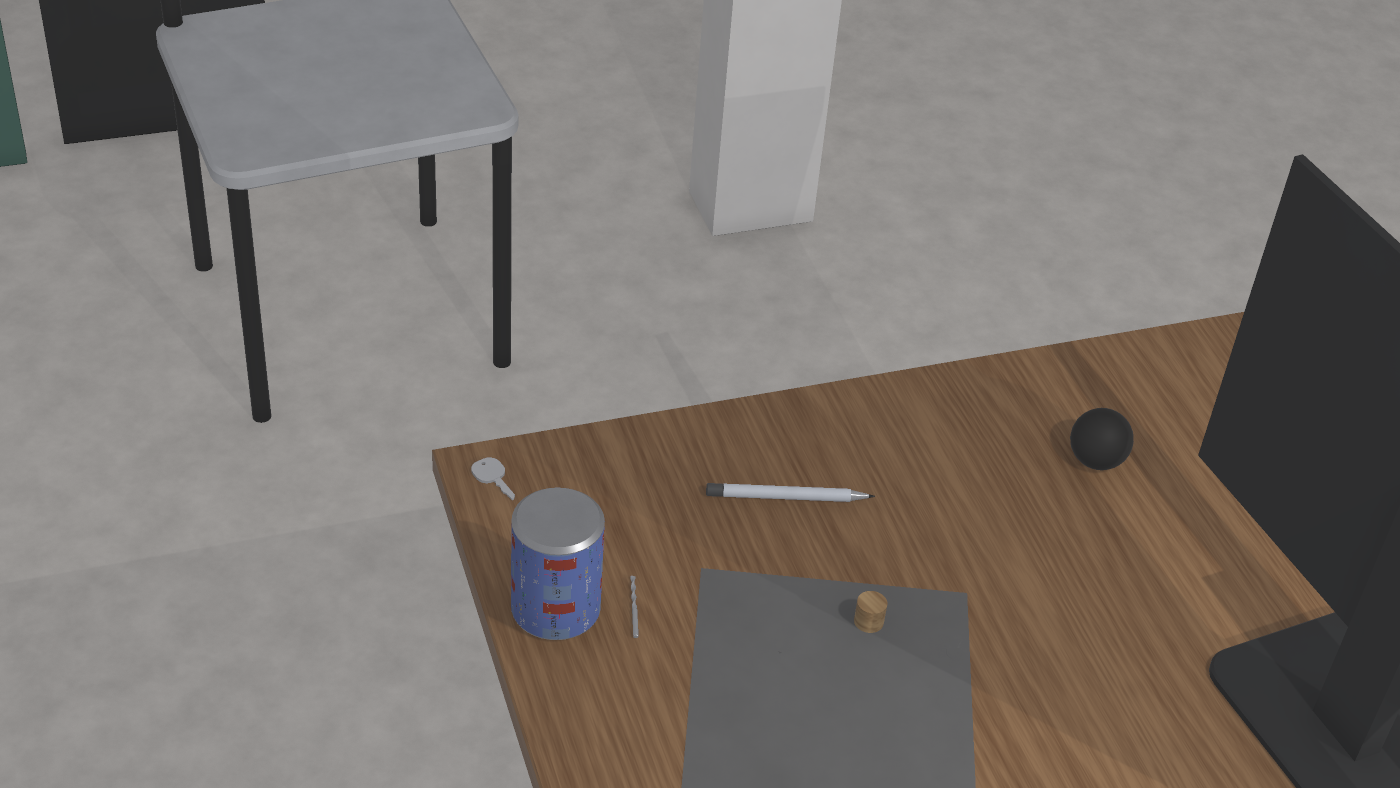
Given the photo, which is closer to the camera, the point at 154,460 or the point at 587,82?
the point at 154,460

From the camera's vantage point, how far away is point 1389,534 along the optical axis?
1493 millimetres

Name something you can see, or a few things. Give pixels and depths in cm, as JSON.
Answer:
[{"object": "marker", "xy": [784, 492], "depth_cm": 177.9}, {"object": "cylinder", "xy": [870, 611], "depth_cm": 166.1}]

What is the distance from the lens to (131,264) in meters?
3.270

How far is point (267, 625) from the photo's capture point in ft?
8.943

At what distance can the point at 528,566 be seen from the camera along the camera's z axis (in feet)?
5.229

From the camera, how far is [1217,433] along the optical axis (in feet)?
5.615

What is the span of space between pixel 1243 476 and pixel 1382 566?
200 millimetres

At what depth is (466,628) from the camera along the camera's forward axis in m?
2.745

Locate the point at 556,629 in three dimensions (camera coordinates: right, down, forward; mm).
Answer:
(-117, 191, 1634)

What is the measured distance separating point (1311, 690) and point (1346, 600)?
0.093 m

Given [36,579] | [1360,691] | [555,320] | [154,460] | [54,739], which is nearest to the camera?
[1360,691]

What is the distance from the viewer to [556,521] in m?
1.596

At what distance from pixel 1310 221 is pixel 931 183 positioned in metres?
2.064

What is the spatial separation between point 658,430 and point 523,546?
11.43 inches

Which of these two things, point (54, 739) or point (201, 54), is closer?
point (54, 739)

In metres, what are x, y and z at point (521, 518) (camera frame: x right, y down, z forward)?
(-0.141, 0.099, 1.595)

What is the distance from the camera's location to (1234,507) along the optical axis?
5.961ft
